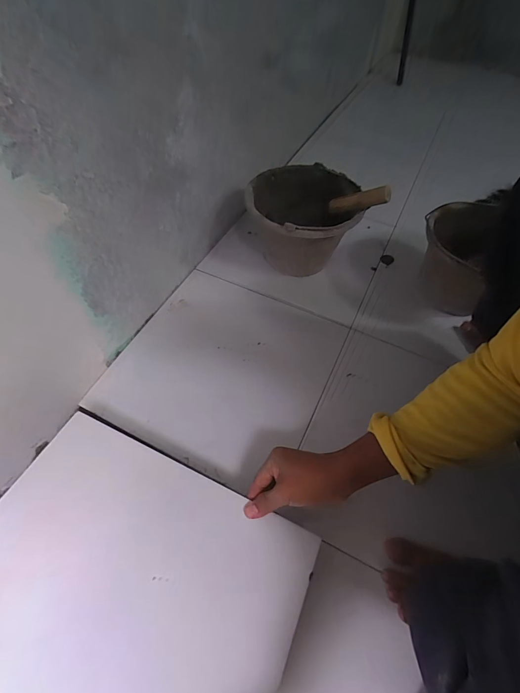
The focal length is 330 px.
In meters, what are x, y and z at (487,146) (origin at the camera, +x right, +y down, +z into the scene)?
(1.025, -0.903, 1.502)

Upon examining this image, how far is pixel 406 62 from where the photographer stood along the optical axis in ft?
4.34

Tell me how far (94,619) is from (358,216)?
0.74 meters

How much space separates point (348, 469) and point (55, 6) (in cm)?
60.7

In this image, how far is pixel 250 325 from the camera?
2.353ft

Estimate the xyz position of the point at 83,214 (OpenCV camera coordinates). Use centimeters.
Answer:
(-25.1, -18.7, 47.4)

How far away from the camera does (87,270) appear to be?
523mm

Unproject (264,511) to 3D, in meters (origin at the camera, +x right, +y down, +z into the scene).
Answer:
(0.006, 0.213, 0.430)

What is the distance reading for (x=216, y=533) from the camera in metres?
0.42

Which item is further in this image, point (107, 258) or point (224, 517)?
point (107, 258)

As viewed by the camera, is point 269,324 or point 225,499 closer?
point 225,499

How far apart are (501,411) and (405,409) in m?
0.10

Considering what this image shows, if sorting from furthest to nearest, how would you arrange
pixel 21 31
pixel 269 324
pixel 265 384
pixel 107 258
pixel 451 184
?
1. pixel 451 184
2. pixel 269 324
3. pixel 265 384
4. pixel 107 258
5. pixel 21 31

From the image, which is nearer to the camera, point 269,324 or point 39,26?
point 39,26

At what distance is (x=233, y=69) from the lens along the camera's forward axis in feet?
2.57

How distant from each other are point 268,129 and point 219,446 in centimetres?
107.6

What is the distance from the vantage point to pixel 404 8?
1.36 meters

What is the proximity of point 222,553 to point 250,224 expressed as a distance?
74.8 cm

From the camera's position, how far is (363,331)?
2.349 ft

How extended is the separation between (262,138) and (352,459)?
1137 mm

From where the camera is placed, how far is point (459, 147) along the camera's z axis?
1.46m

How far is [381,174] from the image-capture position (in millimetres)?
1602

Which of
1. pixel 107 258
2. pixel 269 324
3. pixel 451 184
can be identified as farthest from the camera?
pixel 451 184
